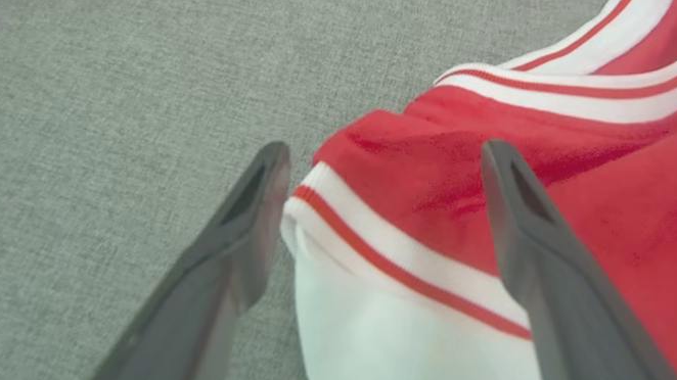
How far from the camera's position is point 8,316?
0.472 feet

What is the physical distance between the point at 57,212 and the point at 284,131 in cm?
7.2

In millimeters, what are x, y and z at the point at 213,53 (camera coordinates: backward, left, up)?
(-180, 45, 50)

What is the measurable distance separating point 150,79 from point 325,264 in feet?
0.32

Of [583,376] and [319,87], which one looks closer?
[583,376]

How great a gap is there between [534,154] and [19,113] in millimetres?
166

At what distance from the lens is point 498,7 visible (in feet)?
0.64

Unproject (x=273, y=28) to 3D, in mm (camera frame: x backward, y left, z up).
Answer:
(-186, 24, 62)

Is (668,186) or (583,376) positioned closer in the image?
(583,376)

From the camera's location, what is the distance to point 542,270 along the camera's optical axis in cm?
7.8

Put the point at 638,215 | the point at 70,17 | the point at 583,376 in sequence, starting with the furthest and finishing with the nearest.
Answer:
1. the point at 70,17
2. the point at 638,215
3. the point at 583,376

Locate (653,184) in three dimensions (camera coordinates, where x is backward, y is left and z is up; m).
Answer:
(-0.137, -0.093, 0.001)

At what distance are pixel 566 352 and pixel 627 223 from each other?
0.09 metres

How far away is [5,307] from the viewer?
0.475ft

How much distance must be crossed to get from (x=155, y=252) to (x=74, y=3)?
0.11 m

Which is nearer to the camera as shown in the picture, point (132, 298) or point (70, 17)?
point (132, 298)

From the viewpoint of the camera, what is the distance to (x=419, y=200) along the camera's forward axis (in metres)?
0.14

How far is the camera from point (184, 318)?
73 mm

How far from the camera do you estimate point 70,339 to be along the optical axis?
14.2cm

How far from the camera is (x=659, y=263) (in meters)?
0.14

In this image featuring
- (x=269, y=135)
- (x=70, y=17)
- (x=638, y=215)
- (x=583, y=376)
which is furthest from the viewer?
(x=70, y=17)

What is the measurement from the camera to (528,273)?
8.1 cm

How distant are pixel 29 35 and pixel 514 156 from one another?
7.03 inches
